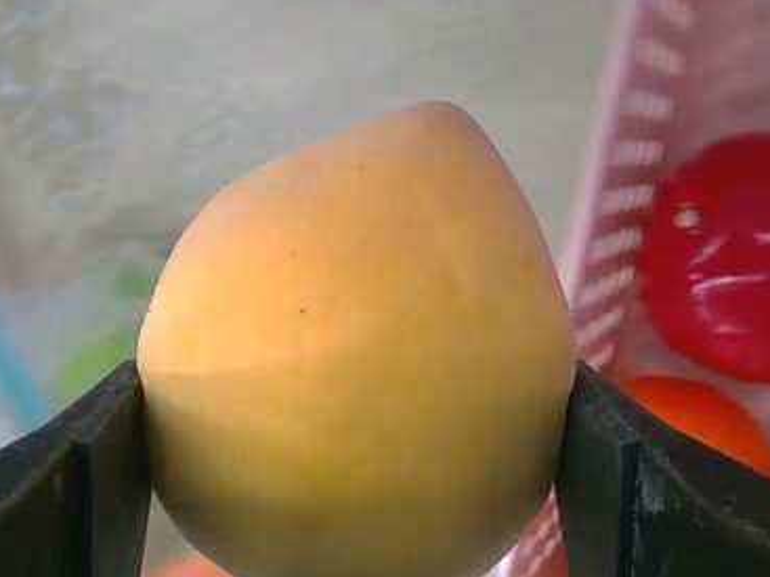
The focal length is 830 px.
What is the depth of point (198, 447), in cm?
12.1
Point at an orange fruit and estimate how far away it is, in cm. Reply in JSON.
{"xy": [697, 410], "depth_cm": 25.8}
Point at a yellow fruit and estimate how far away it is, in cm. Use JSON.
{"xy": [357, 361], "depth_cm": 11.3}
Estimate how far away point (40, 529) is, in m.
0.092
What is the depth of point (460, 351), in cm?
11.5
